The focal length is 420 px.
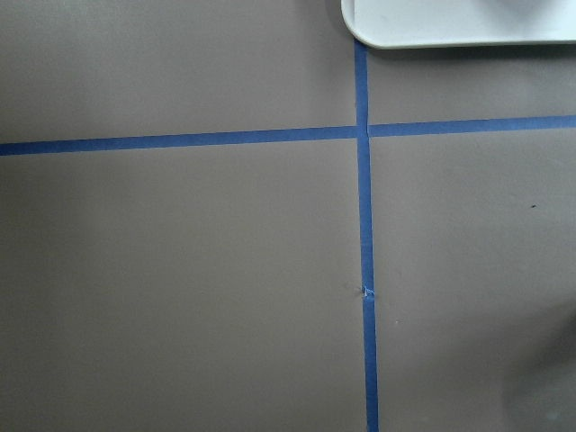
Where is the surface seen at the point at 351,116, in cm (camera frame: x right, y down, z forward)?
(5.1, -8.3, 34.2)

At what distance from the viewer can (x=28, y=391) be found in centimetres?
36.8

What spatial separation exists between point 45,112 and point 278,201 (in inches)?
8.24

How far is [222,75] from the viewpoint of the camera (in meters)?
0.343

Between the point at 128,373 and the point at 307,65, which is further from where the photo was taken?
the point at 128,373

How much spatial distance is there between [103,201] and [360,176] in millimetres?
216

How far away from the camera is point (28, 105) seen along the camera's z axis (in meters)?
0.350

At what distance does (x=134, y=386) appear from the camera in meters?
0.364

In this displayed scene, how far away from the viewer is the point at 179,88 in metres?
0.345

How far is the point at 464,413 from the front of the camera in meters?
0.356

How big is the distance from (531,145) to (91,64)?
36.6 cm

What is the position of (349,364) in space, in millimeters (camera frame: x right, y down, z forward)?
(52, 125, 356)

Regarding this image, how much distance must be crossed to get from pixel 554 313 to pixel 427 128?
0.616ft

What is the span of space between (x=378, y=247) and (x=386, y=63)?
0.150 m

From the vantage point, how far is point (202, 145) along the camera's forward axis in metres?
0.348

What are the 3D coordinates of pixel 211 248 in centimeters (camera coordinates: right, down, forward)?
(-6.5, 2.6, 35.3)

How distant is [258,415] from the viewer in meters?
0.362

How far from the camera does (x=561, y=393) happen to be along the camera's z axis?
351 mm

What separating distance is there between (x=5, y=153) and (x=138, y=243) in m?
0.136
